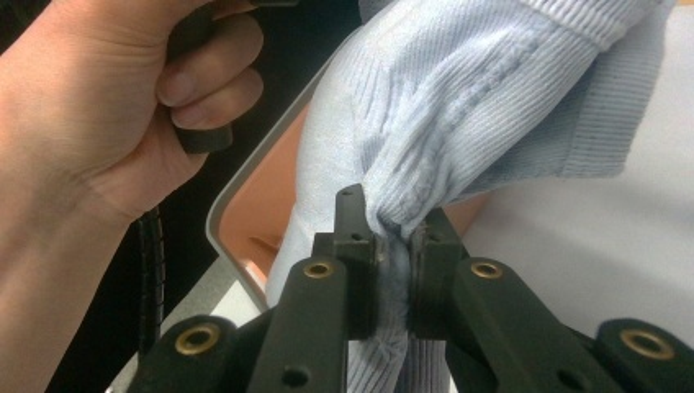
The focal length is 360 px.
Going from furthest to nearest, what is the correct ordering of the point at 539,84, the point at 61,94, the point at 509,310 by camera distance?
the point at 61,94
the point at 539,84
the point at 509,310

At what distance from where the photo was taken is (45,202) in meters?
0.120

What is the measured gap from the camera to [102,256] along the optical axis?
141 mm

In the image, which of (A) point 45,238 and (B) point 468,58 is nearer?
(B) point 468,58

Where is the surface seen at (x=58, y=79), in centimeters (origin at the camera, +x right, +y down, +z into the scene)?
(-8.5, -3.4, 10.4)

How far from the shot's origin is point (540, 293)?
22.7 centimetres

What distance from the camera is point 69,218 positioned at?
0.125 metres

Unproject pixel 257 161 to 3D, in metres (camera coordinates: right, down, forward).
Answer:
(-0.087, -0.034, 0.349)

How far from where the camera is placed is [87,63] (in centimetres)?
10.3

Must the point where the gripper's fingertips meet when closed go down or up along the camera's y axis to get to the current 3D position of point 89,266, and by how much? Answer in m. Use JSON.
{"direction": "down", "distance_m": 0.021}

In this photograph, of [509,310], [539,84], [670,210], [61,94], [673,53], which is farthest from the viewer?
[673,53]

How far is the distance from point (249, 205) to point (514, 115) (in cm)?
30.0

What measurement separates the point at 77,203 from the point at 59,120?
32 mm

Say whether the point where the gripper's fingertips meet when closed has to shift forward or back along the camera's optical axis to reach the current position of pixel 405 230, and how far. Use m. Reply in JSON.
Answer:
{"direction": "back", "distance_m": 0.024}

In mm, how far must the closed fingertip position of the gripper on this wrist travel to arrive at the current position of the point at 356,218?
27

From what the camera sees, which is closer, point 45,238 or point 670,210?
point 45,238

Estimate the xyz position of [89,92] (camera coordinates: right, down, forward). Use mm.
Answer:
(-77, -31, 106)

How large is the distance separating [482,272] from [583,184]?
22.5 cm

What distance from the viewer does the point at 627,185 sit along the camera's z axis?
23.2 centimetres

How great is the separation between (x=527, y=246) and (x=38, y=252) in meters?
0.265

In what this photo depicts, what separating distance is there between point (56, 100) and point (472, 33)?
0.395ft

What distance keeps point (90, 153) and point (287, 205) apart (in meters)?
0.260

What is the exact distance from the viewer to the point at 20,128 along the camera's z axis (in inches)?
4.36

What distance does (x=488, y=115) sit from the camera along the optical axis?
0.086 m

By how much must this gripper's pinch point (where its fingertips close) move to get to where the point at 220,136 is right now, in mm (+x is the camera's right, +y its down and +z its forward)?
(-61, -31, 35)

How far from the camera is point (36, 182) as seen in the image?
0.117 metres

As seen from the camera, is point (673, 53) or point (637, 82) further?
point (673, 53)
